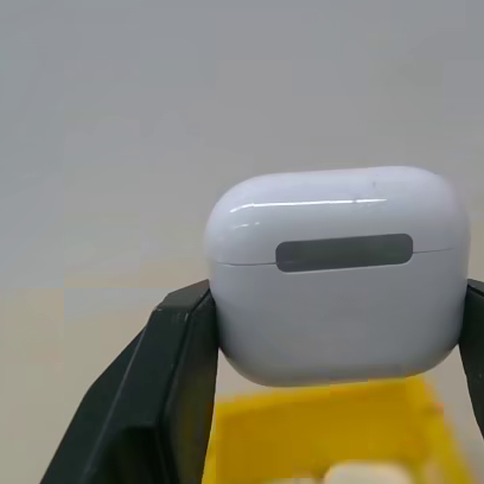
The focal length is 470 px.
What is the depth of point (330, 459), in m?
0.248
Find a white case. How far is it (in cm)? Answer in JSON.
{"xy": [341, 266], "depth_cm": 8.4}
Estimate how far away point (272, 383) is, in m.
0.094
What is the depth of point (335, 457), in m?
0.247
